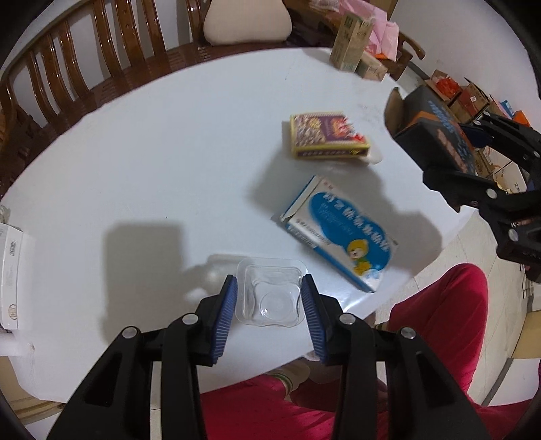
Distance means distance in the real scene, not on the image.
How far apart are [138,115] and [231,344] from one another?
33.8 cm

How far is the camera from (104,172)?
20.9cm

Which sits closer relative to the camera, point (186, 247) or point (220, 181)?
point (186, 247)

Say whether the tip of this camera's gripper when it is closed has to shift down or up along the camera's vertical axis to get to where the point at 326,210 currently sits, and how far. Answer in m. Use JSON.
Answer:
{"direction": "up", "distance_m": 0.052}

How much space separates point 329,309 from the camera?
0.086 metres

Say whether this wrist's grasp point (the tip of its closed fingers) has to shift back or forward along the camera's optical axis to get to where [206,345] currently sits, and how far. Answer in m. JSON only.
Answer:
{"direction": "back", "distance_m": 0.064}

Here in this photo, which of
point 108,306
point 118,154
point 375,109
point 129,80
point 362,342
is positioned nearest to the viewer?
point 362,342

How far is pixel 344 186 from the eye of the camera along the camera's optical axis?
226 mm

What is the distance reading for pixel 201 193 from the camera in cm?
21.0

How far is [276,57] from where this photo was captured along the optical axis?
1.008ft

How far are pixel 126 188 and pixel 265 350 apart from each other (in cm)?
23.6

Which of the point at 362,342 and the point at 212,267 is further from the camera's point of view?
the point at 212,267

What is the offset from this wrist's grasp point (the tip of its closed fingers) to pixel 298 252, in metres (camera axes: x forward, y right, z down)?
(0.070, 0.029, -0.011)

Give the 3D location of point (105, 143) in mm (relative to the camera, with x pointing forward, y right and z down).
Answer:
(222, -249, -129)

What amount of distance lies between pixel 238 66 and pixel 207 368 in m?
0.445

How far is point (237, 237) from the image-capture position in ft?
0.655

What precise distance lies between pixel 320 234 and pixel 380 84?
380 mm

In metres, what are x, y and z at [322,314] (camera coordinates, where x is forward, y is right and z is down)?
(0.081, 0.023, 0.037)

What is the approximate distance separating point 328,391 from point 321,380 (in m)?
0.108

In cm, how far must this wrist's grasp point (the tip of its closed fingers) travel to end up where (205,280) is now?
8.2

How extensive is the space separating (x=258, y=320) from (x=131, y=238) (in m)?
0.166

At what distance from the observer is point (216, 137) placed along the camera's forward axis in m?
0.234

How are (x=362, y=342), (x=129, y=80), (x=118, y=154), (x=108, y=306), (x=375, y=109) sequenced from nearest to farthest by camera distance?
1. (x=362, y=342)
2. (x=108, y=306)
3. (x=118, y=154)
4. (x=375, y=109)
5. (x=129, y=80)

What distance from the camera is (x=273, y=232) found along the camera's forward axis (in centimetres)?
20.4

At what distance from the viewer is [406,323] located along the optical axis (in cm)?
43.1

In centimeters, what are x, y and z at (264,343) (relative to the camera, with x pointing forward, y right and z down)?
(17.3, -0.4, 10.8)

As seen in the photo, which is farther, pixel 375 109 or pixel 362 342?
pixel 375 109
